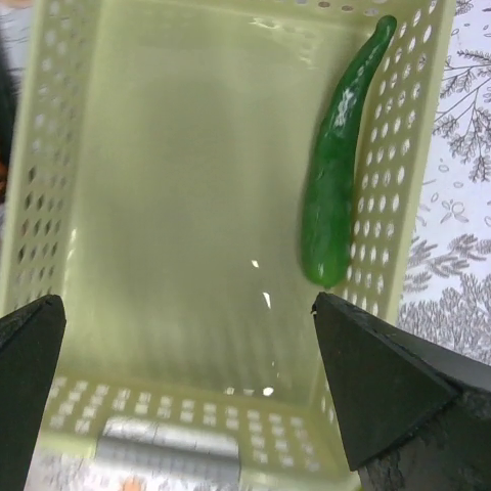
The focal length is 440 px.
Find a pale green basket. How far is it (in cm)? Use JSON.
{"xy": [178, 87], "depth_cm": 30.4}
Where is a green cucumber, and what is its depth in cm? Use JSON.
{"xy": [325, 217], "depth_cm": 28.2}
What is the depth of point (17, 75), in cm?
30.8
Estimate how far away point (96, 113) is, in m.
0.309
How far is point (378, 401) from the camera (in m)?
0.099
